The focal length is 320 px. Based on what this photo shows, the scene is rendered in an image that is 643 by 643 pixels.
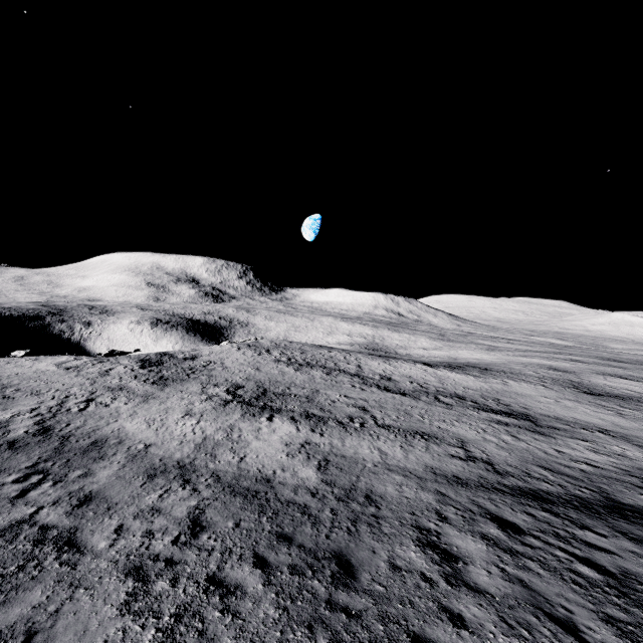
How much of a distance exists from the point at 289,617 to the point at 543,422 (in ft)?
84.7

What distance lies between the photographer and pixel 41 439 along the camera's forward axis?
1445 cm

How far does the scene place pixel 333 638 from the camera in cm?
541

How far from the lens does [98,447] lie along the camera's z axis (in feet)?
46.7

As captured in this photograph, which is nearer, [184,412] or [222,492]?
[222,492]

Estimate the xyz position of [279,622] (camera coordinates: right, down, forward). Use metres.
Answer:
(-0.73, 5.30, 5.66)

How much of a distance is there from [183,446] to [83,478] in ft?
13.7

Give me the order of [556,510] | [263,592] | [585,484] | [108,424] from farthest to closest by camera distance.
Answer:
[108,424] > [585,484] > [556,510] > [263,592]

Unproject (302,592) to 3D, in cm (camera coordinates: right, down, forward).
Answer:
(-37, 543, 645)

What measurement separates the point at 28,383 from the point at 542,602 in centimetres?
3177

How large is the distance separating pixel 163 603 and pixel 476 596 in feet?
20.5

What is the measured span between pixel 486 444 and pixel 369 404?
9.14 m

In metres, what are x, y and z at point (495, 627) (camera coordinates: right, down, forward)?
(3.19, 5.61, 5.89)

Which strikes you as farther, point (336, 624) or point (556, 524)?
point (556, 524)

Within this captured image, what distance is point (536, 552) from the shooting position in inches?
332

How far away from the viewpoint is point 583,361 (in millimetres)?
76062

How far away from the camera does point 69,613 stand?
228 inches

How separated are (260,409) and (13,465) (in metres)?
12.3

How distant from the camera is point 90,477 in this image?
1148cm

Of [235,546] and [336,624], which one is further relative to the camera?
[235,546]

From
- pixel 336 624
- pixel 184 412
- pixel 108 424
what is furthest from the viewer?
pixel 184 412

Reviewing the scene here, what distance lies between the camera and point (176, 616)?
227 inches

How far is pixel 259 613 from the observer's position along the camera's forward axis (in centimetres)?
585
